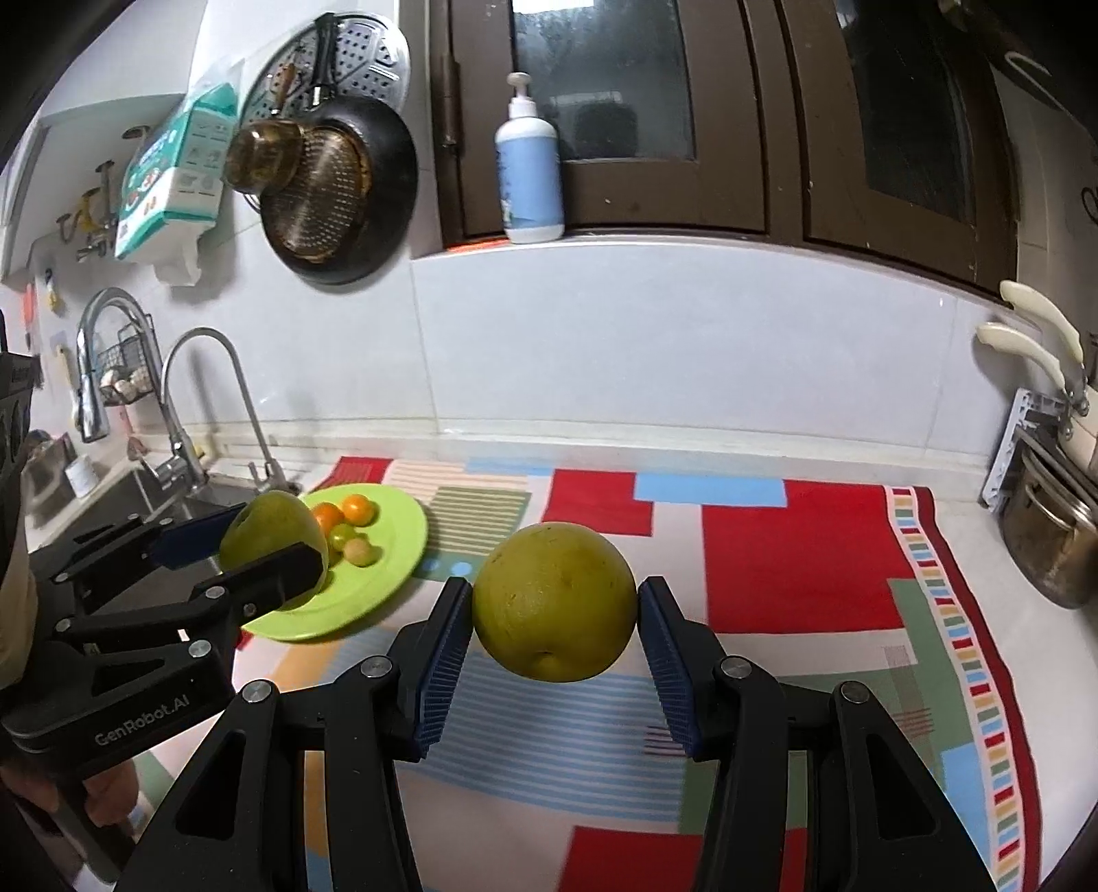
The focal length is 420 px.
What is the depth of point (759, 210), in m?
0.343
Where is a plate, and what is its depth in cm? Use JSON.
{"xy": [356, 589], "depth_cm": 32.3}
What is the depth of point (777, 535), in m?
0.346
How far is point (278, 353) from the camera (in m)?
0.484
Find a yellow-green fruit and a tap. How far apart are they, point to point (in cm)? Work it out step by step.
Yellow-green fruit: pixel (554, 593), depth ≈ 10.1 cm
Tap: pixel (272, 472), depth ≈ 46.6 cm
Gap across the image ≈ 37.0 cm
Depth gap = 46.6 - 10.1 = 36.5 cm
Distance = √(gap across the image² + depth gap²) = √(37.0² + 36.5²) = 52.0 cm
